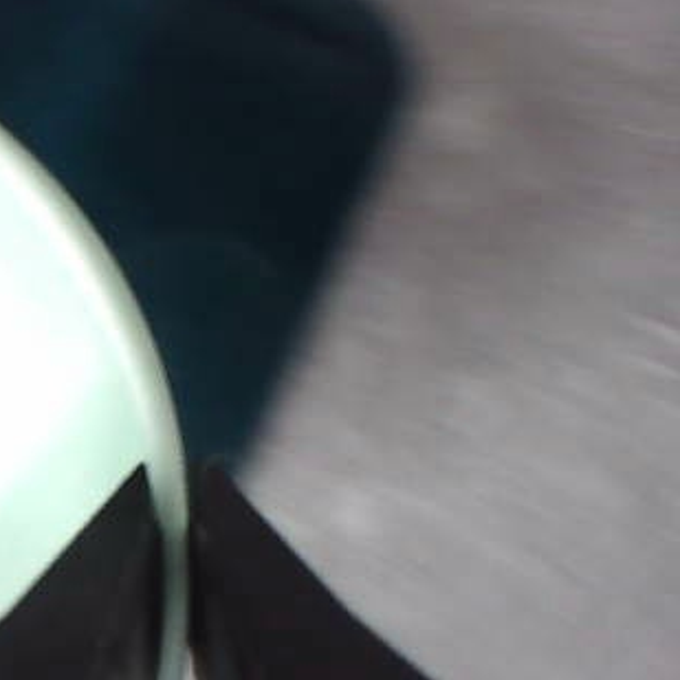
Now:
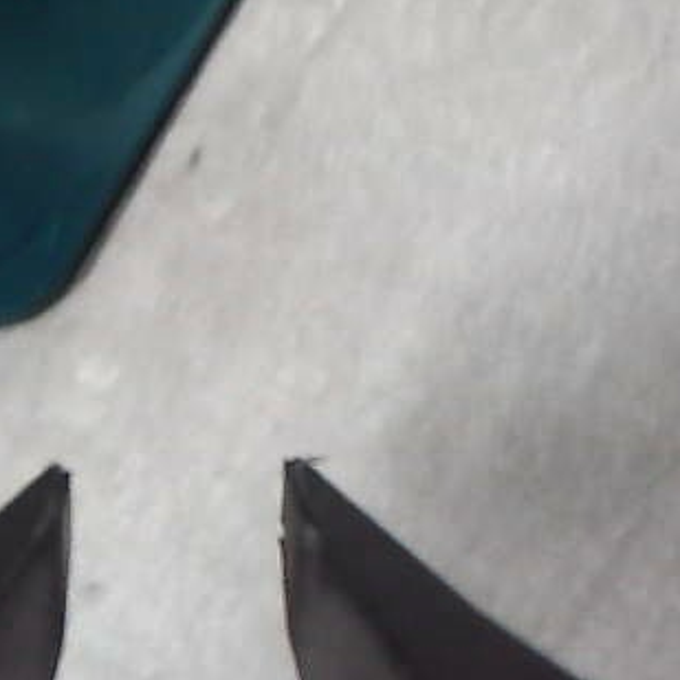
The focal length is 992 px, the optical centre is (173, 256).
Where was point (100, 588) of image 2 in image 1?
out of view
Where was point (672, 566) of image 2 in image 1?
out of view
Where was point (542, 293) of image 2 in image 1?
out of view
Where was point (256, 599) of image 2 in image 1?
out of view
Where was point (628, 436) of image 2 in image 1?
out of view
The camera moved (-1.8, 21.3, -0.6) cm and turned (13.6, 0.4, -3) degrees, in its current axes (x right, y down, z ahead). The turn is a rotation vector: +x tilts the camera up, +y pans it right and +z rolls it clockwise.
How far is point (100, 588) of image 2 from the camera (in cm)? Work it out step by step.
Match in image 1: out of view, so can't triangulate
Depth by eye ≈ 22.3 cm
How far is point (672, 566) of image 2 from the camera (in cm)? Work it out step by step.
Match in image 1: out of view, so can't triangulate
Depth by eye ≈ 20.6 cm
